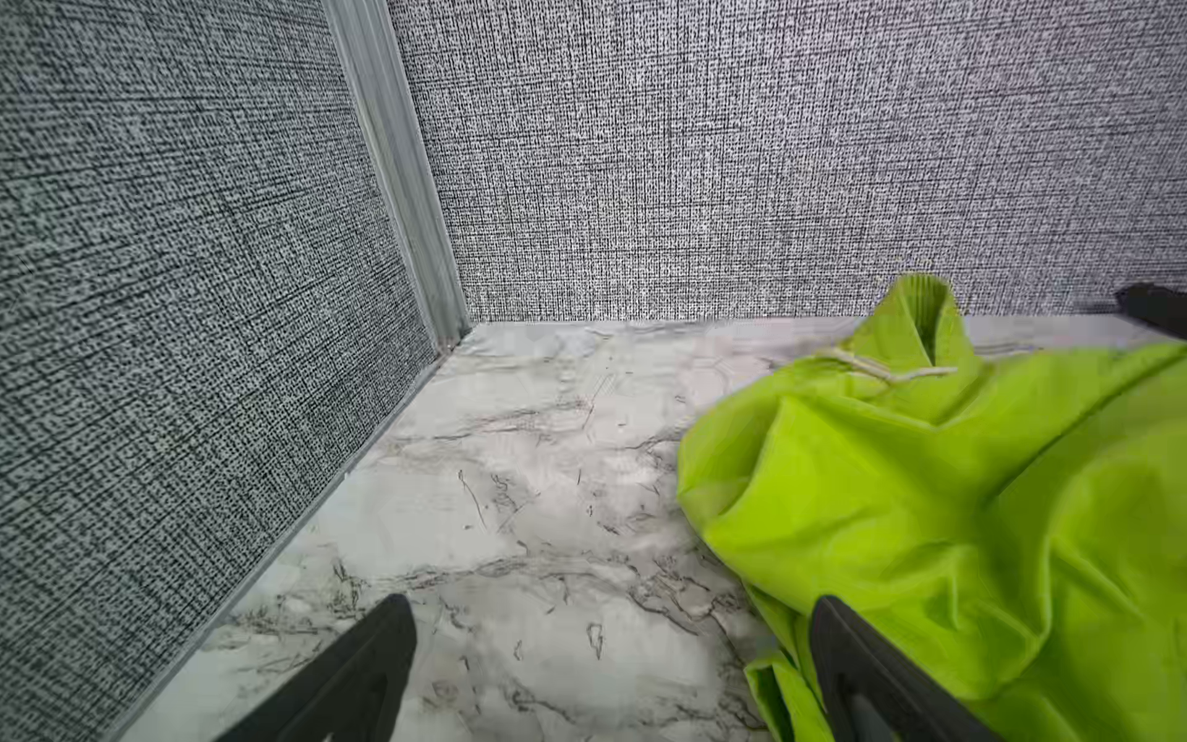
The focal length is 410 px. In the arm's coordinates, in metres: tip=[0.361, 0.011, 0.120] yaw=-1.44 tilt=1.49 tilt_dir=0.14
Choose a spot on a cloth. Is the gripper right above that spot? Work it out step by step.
Cloth: at (946, 488)
Where the gripper would land: below the picture
Offset right in the picture ≈ 0.143 m
Offset up in the picture ≈ 0.073 m
Picture right, in the arm's axes = (cos(yaw), sin(yaw)) = (cos(-1.44), sin(-1.44)) = (0.130, -0.991)
Picture up, in the arm's axes = (-sin(yaw), cos(yaw)) = (0.991, 0.130)
Move = offset right · picture right + offset up · picture up = 0.143 · (0.130, -0.991) + 0.073 · (0.991, 0.130) = (0.091, -0.132) m
Goal = tip + move = (0.361, 0.011) + (0.091, -0.132) = (0.452, -0.121) m
Distance to move = √(0.091² + (-0.132)²) = 0.160 m
Lined up (within 0.02 m)? 0.160 ≥ 0.02, so no
